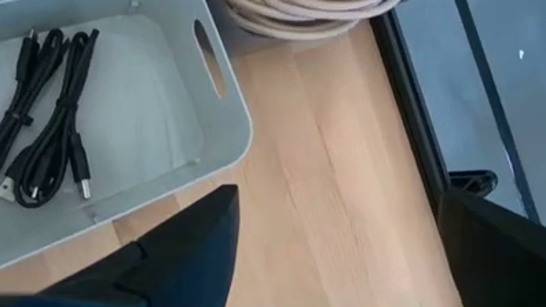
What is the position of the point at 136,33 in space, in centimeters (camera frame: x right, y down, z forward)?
(-10.3, -9.1, 34.3)

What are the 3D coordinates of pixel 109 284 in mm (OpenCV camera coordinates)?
(-22, 18, 64)

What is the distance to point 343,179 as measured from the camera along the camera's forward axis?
41.7 centimetres

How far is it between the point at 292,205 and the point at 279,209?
12 mm

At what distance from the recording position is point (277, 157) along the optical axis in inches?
15.35

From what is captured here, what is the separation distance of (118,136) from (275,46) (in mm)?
148

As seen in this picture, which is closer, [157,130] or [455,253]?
[455,253]

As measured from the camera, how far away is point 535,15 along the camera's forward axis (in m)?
2.024

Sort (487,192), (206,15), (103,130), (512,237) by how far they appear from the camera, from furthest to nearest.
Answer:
(487,192) > (103,130) > (206,15) > (512,237)

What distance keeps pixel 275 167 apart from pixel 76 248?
162 millimetres

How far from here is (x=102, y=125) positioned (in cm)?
32.8

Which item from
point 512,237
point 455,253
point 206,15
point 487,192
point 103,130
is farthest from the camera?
point 487,192

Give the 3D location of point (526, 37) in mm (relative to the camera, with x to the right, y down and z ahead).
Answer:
(1169, -533, 1975)

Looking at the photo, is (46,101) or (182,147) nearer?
(46,101)

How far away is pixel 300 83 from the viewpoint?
408 mm

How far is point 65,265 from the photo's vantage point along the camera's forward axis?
313 mm

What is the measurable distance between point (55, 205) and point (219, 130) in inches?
4.69

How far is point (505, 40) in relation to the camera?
1.908 m

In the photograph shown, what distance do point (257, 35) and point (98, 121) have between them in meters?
0.131

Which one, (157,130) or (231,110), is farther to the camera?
(157,130)

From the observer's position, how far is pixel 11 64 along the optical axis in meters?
0.307

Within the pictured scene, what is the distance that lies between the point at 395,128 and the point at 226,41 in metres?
0.197

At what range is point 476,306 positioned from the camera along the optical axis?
0.293 ft
